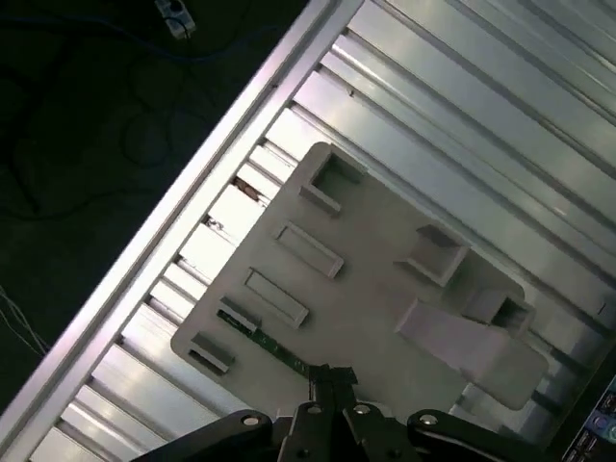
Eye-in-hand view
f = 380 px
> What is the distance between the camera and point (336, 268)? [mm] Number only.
296
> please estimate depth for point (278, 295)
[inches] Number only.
11.6
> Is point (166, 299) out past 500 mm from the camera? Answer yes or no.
no
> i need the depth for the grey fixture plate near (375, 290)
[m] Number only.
0.308
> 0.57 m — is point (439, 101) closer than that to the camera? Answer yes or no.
yes
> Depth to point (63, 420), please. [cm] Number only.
30.5
